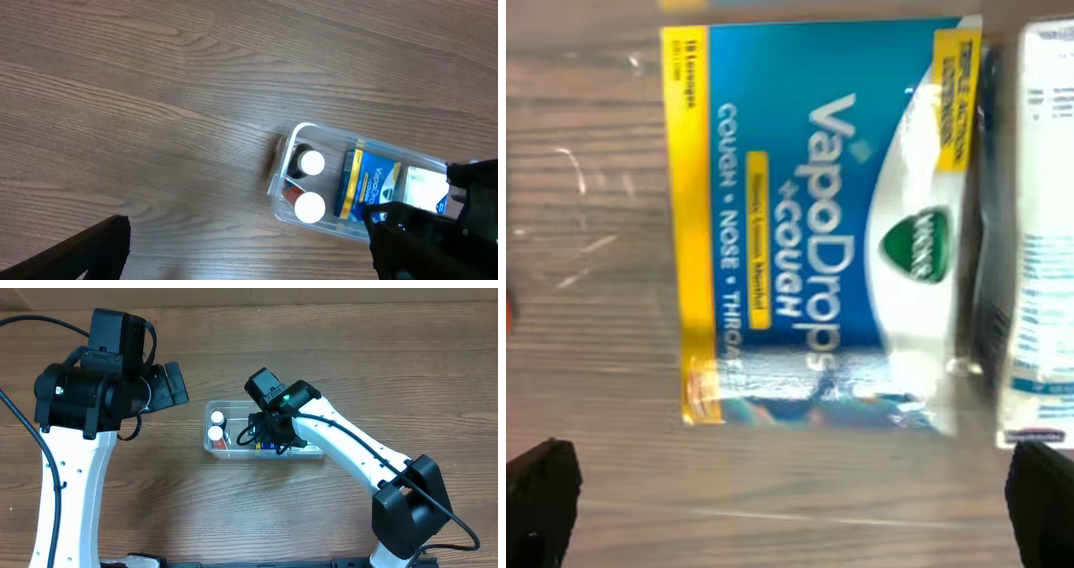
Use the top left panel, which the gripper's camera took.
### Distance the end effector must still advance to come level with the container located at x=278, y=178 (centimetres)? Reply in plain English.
Counting only the direction the gripper points, the container located at x=278, y=178 is ahead of the jaw tips by 19.5 centimetres.

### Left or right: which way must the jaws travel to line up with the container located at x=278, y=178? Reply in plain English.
For alignment with the container located at x=278, y=178, the direction of travel is right.

